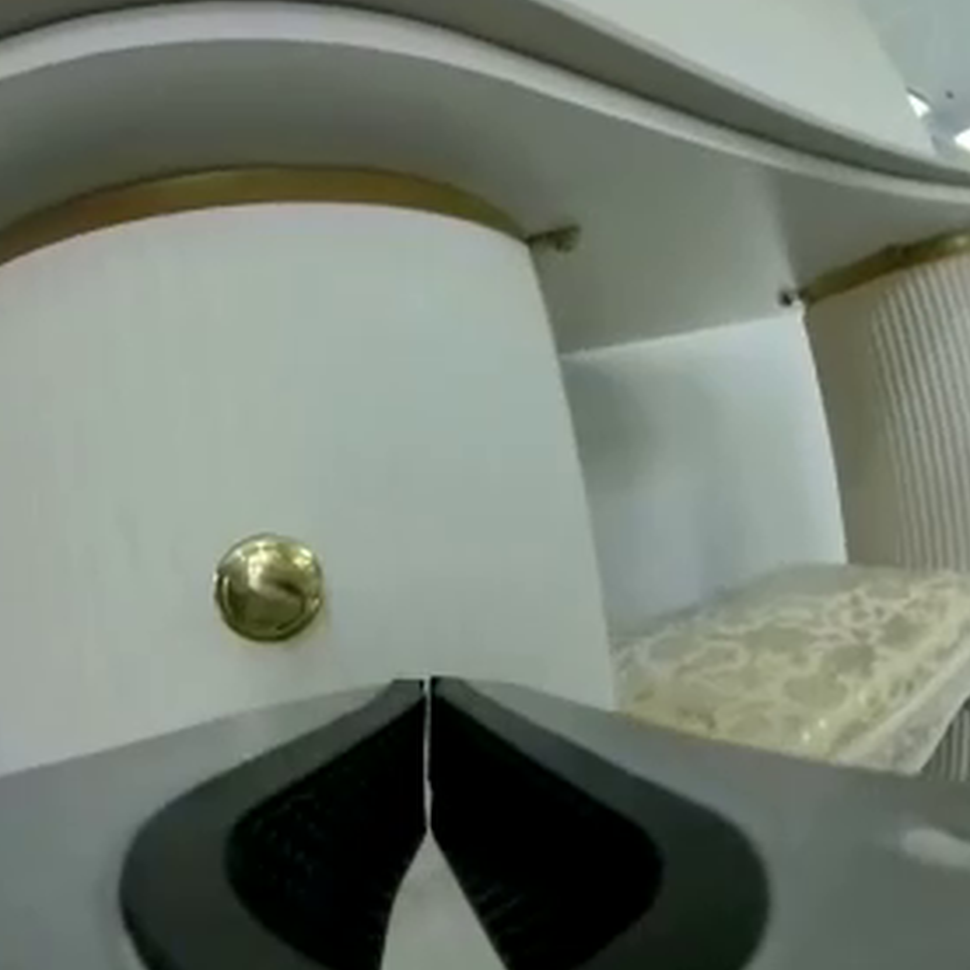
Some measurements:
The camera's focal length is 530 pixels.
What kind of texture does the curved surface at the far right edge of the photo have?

Vertical ridges

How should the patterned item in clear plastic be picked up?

Grip it gently so the thin plastic doesn't tear.

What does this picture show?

A black-fingered gripper is in front of white curved furniture with a shiny gold knob and gold trim, with a patterned cream item in clear plastic to the right.

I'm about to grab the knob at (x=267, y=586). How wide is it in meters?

About 0.029 meters

